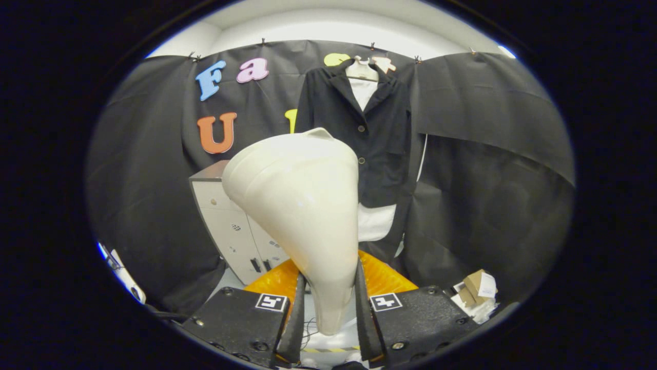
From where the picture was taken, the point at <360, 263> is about 12 centimetres away.
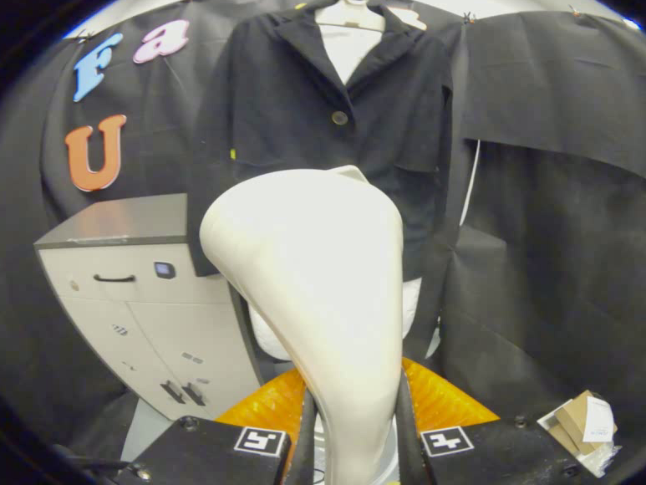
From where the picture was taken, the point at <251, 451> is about 5 centimetres away.
